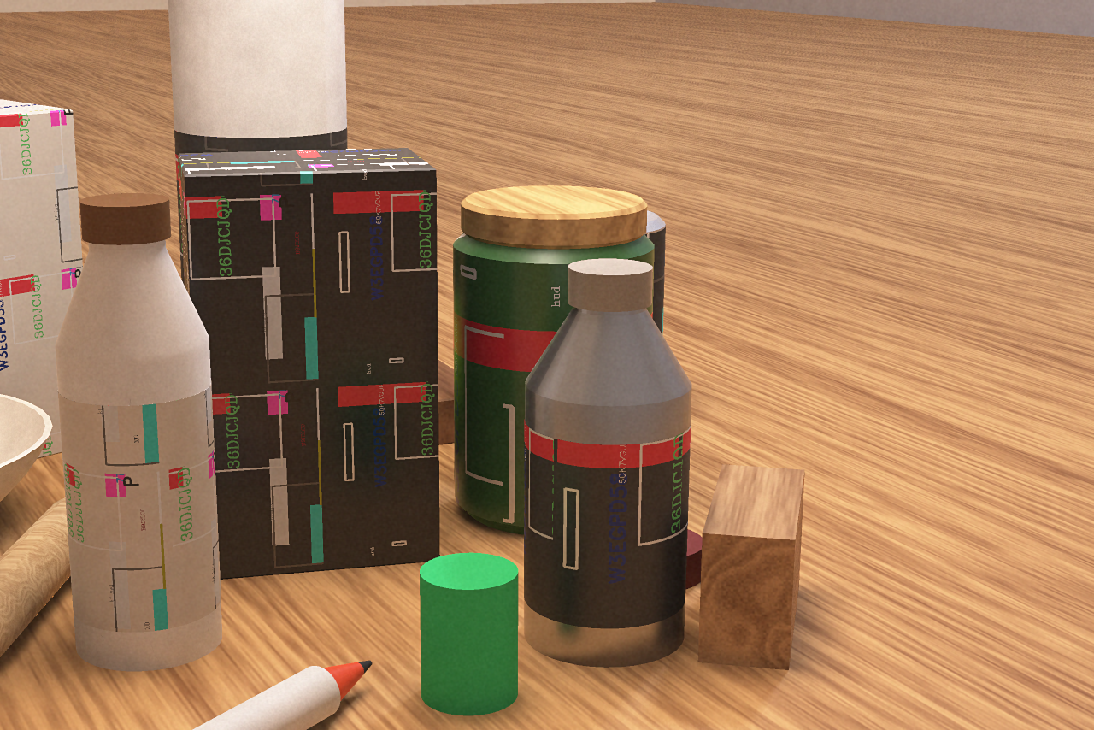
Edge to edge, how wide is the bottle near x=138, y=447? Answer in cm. 5.2 cm.
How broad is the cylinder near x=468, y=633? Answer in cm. 3.2 cm.
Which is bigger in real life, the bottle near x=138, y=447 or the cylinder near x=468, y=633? The bottle.
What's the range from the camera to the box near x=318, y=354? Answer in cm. 65.9 cm.
